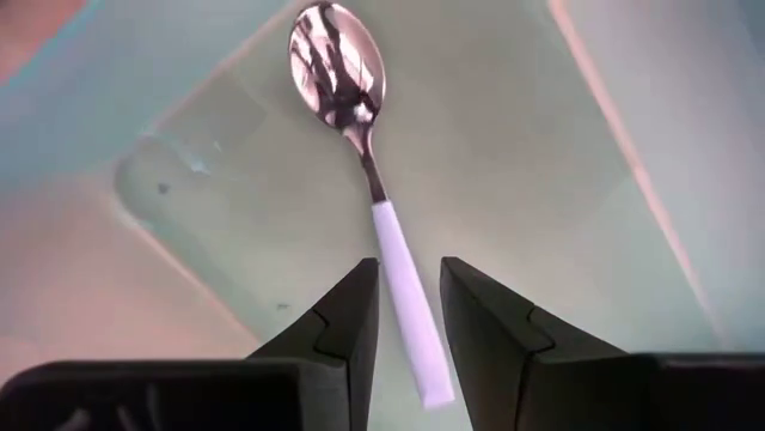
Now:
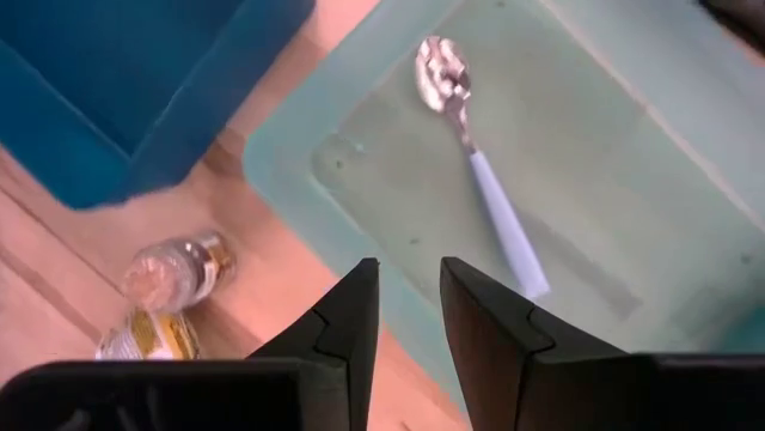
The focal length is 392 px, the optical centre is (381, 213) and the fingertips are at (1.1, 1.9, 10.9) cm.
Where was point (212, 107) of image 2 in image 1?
out of view
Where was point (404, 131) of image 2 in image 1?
[274, 147]
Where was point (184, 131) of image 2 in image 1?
out of view
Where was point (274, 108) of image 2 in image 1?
[21, 65]
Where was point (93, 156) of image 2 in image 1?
out of view
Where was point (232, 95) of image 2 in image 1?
out of view
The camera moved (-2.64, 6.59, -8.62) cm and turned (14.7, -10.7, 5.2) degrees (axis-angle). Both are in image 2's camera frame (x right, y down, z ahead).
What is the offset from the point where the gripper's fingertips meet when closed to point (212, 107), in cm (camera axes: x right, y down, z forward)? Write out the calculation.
Match in image 1: out of view, so can't triangulate
Depth: about 21.4 cm
Right of the camera = (x - centre x) * depth / focal length = (212 - 381) * 21.4 / 392 = -9.2 cm
Down from the camera = (y - centre y) * depth / focal length = (107 - 213) * 21.4 / 392 = -5.8 cm
From the fingertips = (right, down, depth) - fingertips = (-9.2, -5.8, 21.4) - (1.1, 1.9, 10.9) = (-10.3, -7.7, 10.5) cm
Between the fingers? no
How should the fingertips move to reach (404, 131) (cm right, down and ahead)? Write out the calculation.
Match in image 1: (274, 147)
Lens distortion: small
Corrected for the turn = (274, 147) rotated by (-14.7, 10.7, -5.2) degrees = (350, 255)
Disparity in y = 255 - 131 = 124 px
Pixels from centre = 255 - 213 = 42 px
Depth = (focal length * move down - pixels from centre * move ahead) / disparity = (392 * 6.59 - 42 * (-8.62)) / 124 = (2583.28 - (-362.04)) / 124 = 2945.32 / 124 = 23.8 cm
Right of the camera = (x - centre x) * depth / focal length = (404 - 381) * 23.8 / 392 = 1.4 cm
Down from the camera = (y - centre y) * depth / focal length = (131 - 213) * 23.8 / 392 = -5.0 cm
From the fingertips = (right, down, depth) - fingertips = (1.4, -5.0, 23.8) - (1.1, 1.9, 10.9) = (0.3, -6.9, 12.9) cm
Between the fingers? no
